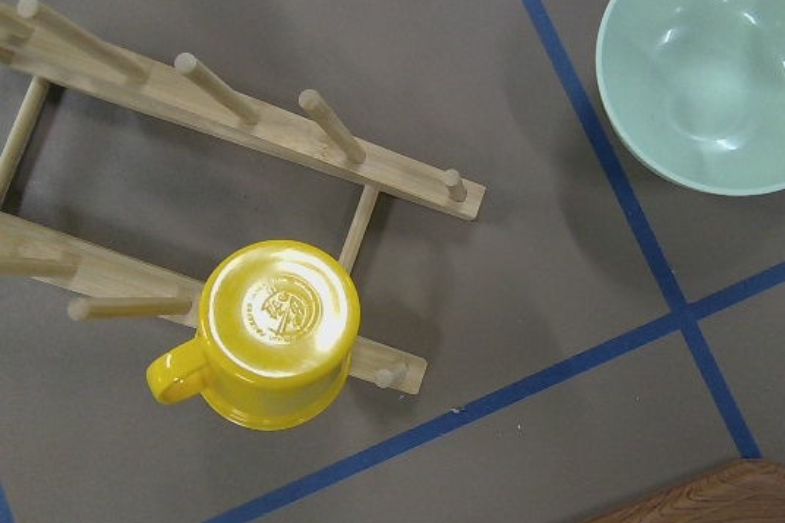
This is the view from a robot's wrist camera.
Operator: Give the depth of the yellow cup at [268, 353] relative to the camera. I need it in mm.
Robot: 276 millimetres.
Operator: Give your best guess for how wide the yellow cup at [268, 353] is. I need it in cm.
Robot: 6 centimetres.
